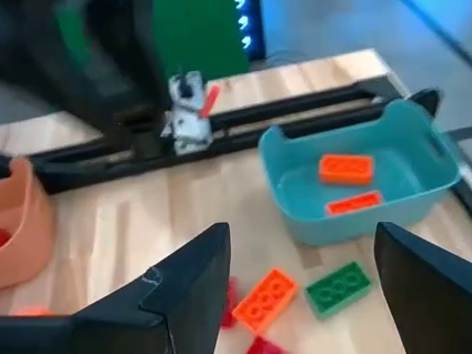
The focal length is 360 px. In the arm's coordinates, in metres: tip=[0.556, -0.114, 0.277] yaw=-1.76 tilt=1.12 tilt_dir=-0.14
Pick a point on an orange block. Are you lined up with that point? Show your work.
Orange block: at (264, 296)
Spot straight below the gripper: below the image
Gap right in the image ≈ -0.048 m
Gap up in the image ≈ 0.105 m
Image right, in the arm's axes = (cos(yaw), sin(yaw)) = (cos(-1.76), sin(-1.76)) = (-0.188, -0.982)
Image up, in the arm's axes = (-sin(yaw), cos(yaw)) = (0.982, -0.188)
Move = gap right × image right + gap up × image up = -0.048 × (-0.188, -0.982) + 0.105 × (0.982, -0.188) = (0.112, 0.027) m
New position = tip + move = (0.556, -0.114) + (0.112, 0.027) = (0.668, -0.087) m
Distance to move = √(0.112² + 0.027²) = 0.115 m
Lined up (within 0.02 m)? 0.115 ≥ 0.02, so no
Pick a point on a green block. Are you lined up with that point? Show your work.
Green block: at (337, 286)
Spot straight below the gripper: below the image
Gap right in the image ≈ 0.026 m
Gap up in the image ≈ 0.113 m
Image right, in the arm's axes = (cos(yaw), sin(yaw)) = (cos(-1.76), sin(-1.76)) = (-0.188, -0.982)
Image up, in the arm's axes = (-sin(yaw), cos(yaw)) = (0.982, -0.188)
Move = gap right × image right + gap up × image up = 0.026 × (-0.188, -0.982) + 0.113 × (0.982, -0.188) = (0.106, -0.047) m
New position = tip + move = (0.556, -0.114) + (0.106, -0.047) = (0.662, -0.161) m
Distance to move = √(0.106² + (-0.047)²) = 0.116 m
Lined up (within 0.02 m)? 0.116 ≥ 0.02, so no
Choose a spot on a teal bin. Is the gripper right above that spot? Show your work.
Teal bin: at (360, 193)
Spot straight below the gripper: below the image
Gap right in the image ≈ 0.070 m
Gap up in the image ≈ 0.242 m
Image right, in the arm's axes = (cos(yaw), sin(yaw)) = (cos(-1.76), sin(-1.76)) = (-0.188, -0.982)
Image up, in the arm's axes = (-sin(yaw), cos(yaw)) = (0.982, -0.188)
Move = gap right × image right + gap up × image up = 0.070 × (-0.188, -0.982) + 0.242 × (0.982, -0.188) = (0.224, -0.114) m
New position = tip + move = (0.556, -0.114) + (0.224, -0.114) = (0.780, -0.228) m
Distance to move = √(0.224² + (-0.114)²) = 0.251 m
Lined up (within 0.02 m)? 0.251 ≥ 0.02, so no
